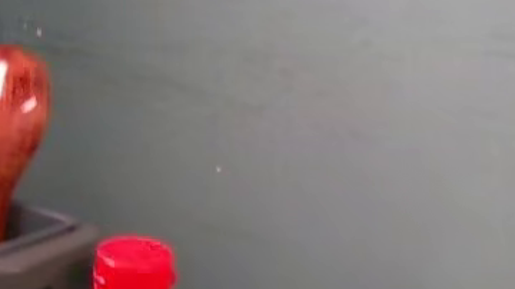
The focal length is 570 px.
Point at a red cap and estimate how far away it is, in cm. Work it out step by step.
Position in the image: (133, 266)
Edge pixels: (93, 278), (175, 278)
Apparent size = 175 − 93 = 82 px
Actual size ≈ 2.9 cm
Distance = focal length × actual size / apparent size = 570 × 2.9 / 82 = 20.2 cm
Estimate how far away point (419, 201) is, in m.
0.72
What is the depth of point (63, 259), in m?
0.23
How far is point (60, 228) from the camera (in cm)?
24.1
